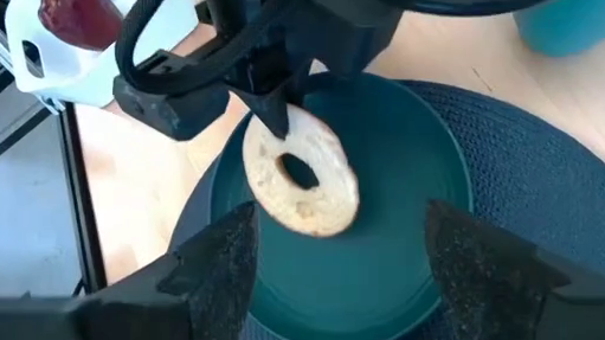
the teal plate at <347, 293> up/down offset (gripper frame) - 5.3 inches down
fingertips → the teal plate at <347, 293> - 7.3 inches
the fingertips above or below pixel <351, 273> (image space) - above
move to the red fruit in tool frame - 9.4 inches left, 2.1 inches up, 12.8 inches forward
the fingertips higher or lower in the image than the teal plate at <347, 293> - higher
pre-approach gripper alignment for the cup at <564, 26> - 5.5 inches right, 1.9 inches up
